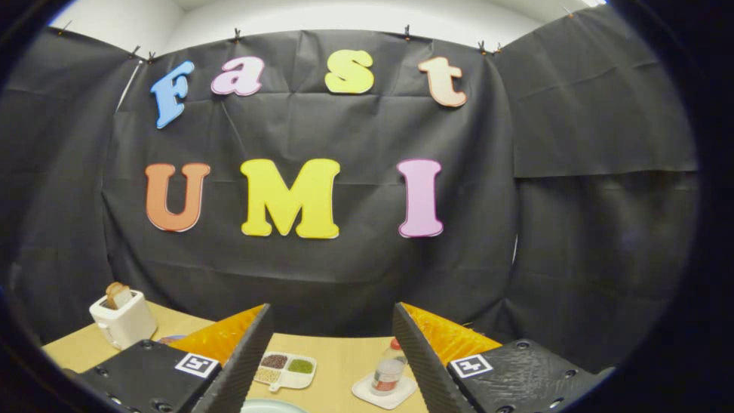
[request] Distance of the point at (x=415, y=291) from the lens, in cm?
[reply] 84.0cm.
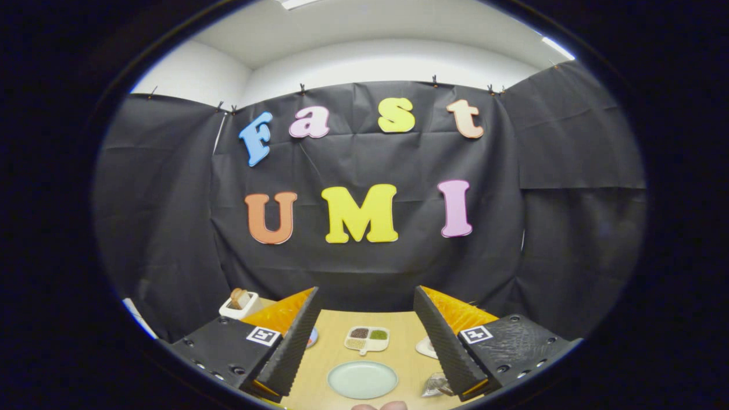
[request] Distance of the point at (x=408, y=103) from the lens, in cm?
[reply] 87.7cm.
